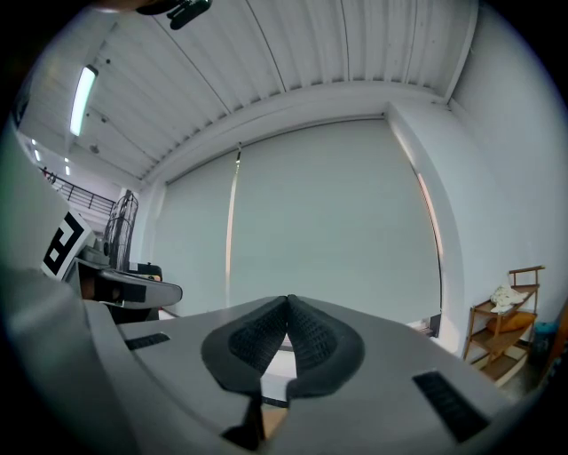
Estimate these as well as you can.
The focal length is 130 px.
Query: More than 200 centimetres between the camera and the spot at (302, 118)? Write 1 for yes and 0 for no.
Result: 0
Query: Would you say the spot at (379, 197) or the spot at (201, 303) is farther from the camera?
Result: the spot at (201, 303)
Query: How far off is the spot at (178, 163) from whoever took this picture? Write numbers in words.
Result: one hundred ninety centimetres
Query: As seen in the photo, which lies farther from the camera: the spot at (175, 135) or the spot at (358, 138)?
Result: the spot at (175, 135)
